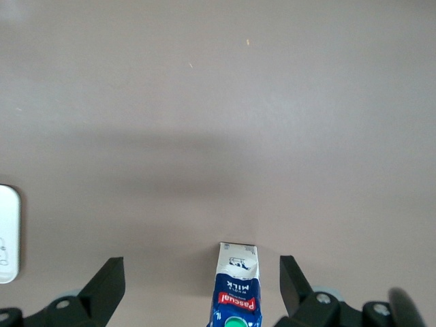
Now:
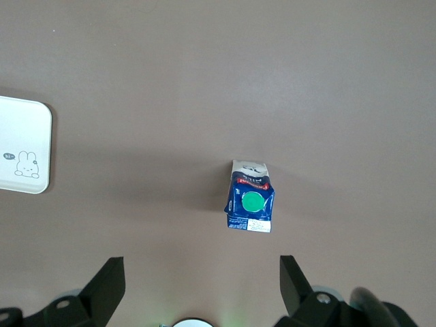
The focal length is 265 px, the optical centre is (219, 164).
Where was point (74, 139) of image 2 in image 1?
[45, 222]
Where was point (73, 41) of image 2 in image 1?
[39, 119]
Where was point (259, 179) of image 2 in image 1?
[247, 285]
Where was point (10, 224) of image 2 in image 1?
out of view
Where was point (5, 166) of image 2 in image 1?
out of view
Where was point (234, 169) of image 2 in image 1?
[219, 265]
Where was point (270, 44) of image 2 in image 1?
[256, 116]
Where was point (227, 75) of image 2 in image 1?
[209, 151]
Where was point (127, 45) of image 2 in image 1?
[97, 122]
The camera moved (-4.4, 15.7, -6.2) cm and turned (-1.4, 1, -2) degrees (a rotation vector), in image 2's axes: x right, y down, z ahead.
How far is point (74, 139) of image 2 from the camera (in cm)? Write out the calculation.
In image 1: (45, 222)
Lens distortion: small
Corrected for the turn = (45, 222) rotated by (1.4, -1, 2) degrees = (37, 210)
Disparity in y = 210 − 139 = 71 px
Pixels from centre = 210 − 164 = 46 px
Depth = (focal length × move down − pixels from centre × move ahead) / disparity = (265 × 15.7 − 46 × (-6.2)) / 71 = (4160.5 − (-285.2)) / 71 = 4445.7 / 71 = 62.6 cm
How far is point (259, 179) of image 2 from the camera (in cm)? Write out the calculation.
In image 1: (247, 285)
Lens distortion: small
Corrected for the turn = (247, 285) rotated by (1.4, -1, 2) degrees = (238, 278)
Disparity in y = 278 − 179 = 99 px
Pixels from centre = 278 − 164 = 114 px
Depth = (focal length × move down − pixels from centre × move ahead) / disparity = (265 × 15.7 − 114 × (-6.2)) / 99 = (4160.5 − (-706.8)) / 99 = 4867.3 / 99 = 49.2 cm
